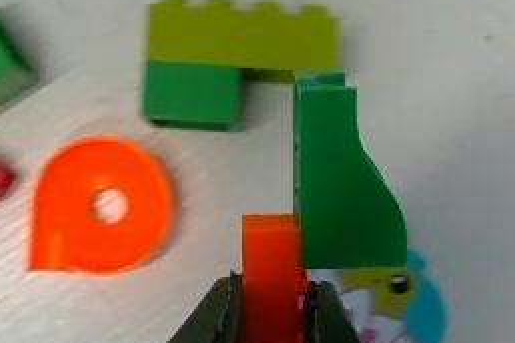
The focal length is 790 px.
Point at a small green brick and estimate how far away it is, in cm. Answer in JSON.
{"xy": [183, 95], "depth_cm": 25.9}
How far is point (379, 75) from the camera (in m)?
0.294
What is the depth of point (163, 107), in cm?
25.8
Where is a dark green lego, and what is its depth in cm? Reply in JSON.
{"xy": [347, 211], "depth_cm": 13.1}
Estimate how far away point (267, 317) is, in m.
0.137
